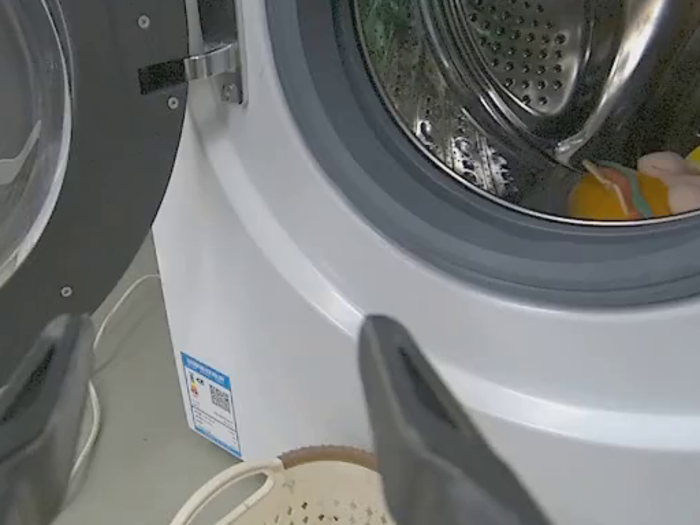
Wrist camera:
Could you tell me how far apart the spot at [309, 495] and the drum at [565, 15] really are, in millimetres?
Roughly 524 mm
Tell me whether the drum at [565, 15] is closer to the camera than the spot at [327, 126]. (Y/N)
N
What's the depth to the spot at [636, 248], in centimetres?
Roughly 39.4 cm
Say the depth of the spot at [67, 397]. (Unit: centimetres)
Roughly 8.8 cm
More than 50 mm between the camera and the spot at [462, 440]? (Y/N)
Y
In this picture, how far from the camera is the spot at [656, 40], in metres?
Roughly 0.698 m
